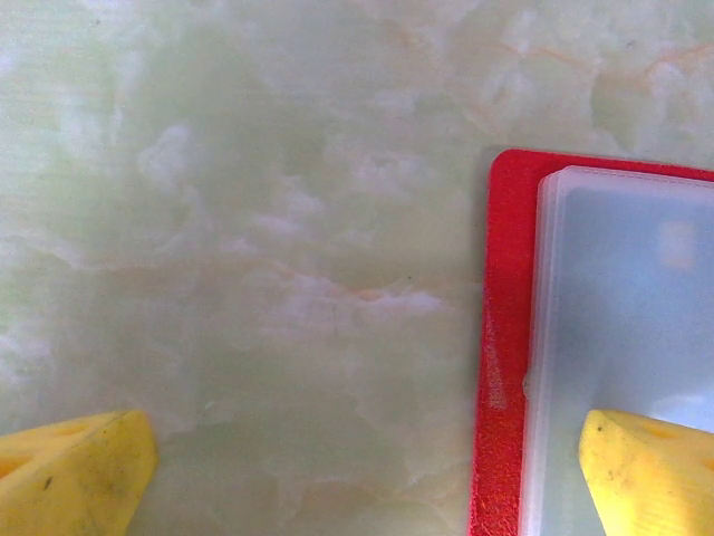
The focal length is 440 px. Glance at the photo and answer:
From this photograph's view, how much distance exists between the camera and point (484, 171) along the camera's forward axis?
107 mm

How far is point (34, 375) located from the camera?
93mm

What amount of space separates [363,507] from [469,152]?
0.09m

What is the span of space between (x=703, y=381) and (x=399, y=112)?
98 millimetres

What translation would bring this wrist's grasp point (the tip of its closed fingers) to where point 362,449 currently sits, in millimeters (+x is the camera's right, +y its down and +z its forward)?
(0, 11, 2)

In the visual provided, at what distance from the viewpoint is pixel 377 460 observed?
0.321 feet

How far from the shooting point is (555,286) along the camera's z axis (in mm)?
103

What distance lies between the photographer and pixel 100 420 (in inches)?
3.26

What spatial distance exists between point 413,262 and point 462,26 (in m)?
0.06

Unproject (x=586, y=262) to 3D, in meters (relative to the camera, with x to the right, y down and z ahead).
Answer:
(0.055, -0.001, 0.104)

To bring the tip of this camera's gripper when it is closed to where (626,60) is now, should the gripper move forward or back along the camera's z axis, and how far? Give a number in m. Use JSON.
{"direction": "forward", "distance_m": 0.018}

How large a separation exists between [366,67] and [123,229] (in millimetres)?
68

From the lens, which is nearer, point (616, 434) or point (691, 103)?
point (616, 434)

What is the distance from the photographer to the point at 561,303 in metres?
0.10

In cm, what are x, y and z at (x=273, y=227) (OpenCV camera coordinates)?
(-1.9, -0.9, 10.1)

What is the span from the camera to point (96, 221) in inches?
3.82

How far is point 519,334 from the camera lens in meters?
0.10

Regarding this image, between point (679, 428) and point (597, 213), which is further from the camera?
point (597, 213)

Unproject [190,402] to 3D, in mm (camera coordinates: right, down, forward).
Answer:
(-36, 29, 95)

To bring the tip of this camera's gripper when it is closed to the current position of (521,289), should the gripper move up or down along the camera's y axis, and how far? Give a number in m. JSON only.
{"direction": "up", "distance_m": 0.025}

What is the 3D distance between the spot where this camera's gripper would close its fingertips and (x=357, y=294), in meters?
0.02

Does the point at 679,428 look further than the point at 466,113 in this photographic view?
No

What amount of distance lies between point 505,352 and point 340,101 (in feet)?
0.23

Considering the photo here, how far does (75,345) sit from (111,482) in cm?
3.0

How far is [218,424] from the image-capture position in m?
0.10
